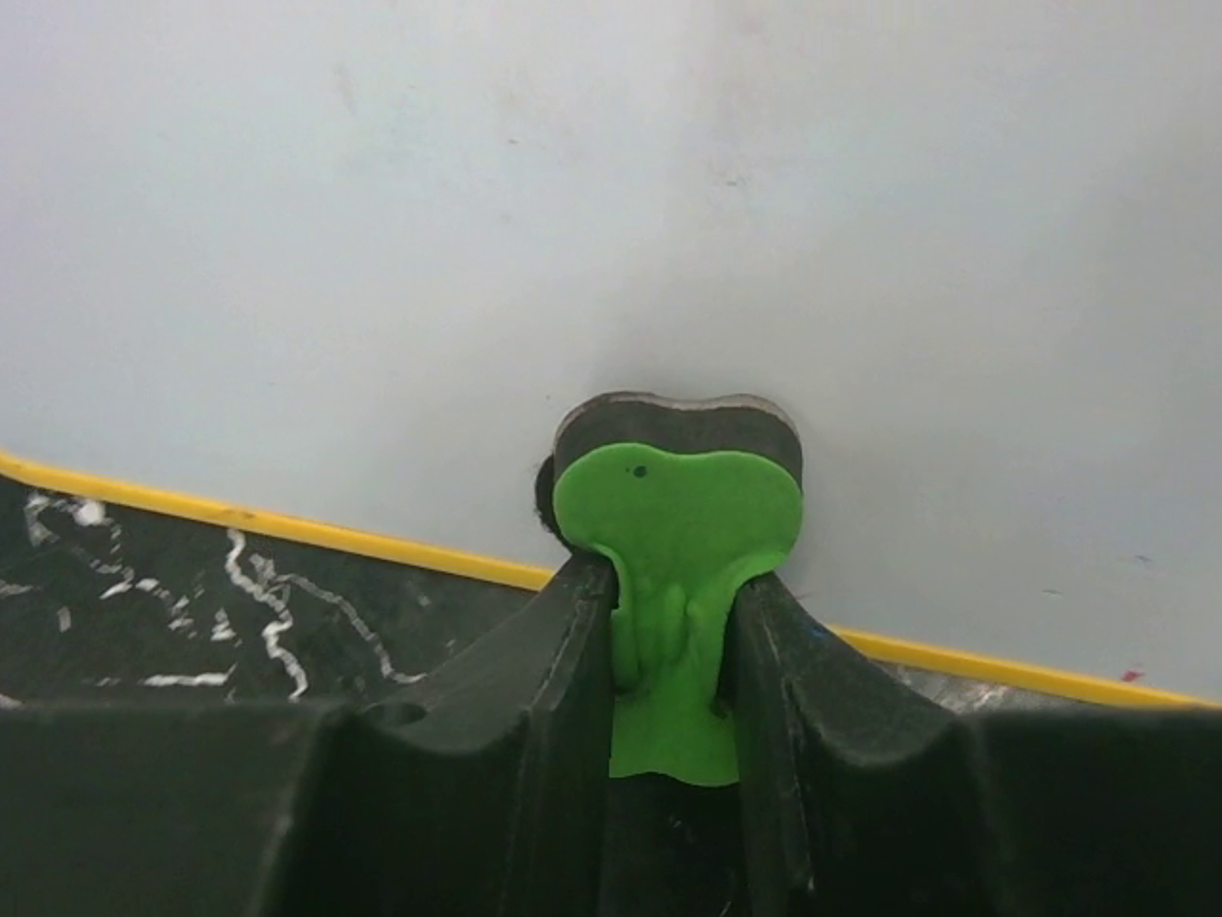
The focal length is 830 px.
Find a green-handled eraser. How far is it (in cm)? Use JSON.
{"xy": [678, 501], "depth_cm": 12.0}
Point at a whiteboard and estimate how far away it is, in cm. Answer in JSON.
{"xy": [1077, 352], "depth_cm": 15.1}
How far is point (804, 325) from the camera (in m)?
0.15
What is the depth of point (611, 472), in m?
0.12
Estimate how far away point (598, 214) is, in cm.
15.4
